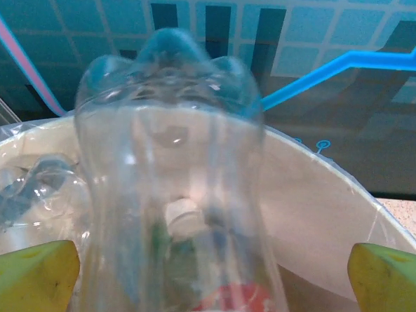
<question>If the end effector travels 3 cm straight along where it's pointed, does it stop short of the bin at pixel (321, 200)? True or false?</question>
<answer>True</answer>
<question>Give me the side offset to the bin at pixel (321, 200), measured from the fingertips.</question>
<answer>Right: 5.6 cm</answer>
